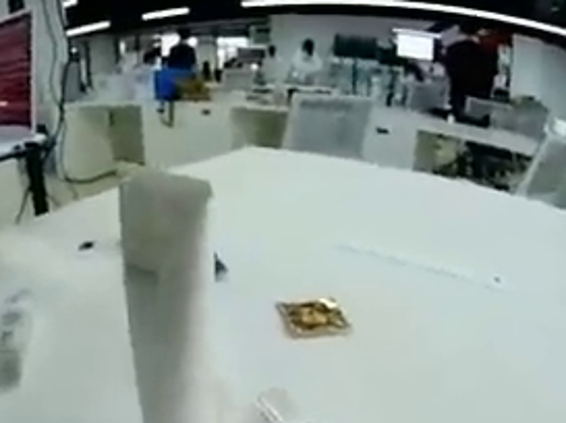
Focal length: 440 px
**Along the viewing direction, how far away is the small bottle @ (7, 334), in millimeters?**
Around 305 mm.

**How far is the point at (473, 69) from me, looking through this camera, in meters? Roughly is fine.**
Around 3.96 m.

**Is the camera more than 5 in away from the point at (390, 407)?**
Yes.

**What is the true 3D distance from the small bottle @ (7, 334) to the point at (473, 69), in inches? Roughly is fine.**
Around 178 in.

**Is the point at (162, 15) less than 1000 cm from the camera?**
Yes.

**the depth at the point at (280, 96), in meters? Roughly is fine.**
Around 2.96 m.

